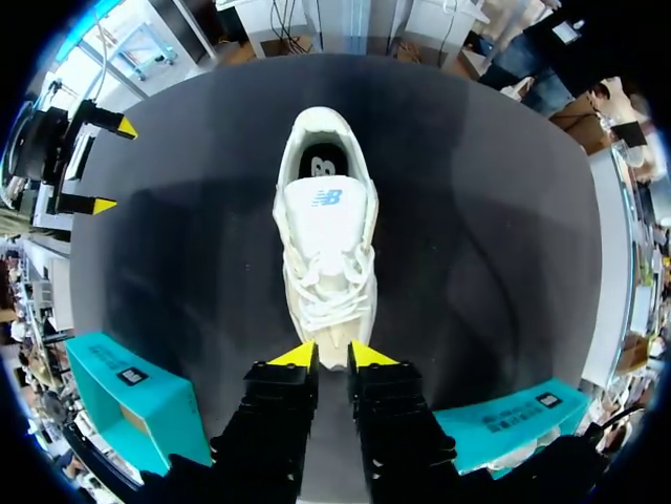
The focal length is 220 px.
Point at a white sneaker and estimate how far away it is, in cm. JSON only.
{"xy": [325, 210], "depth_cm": 19.4}
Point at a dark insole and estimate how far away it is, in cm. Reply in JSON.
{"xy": [322, 160], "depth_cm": 23.6}
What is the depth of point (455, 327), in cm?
27.9
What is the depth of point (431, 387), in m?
0.276
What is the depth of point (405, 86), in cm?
29.6
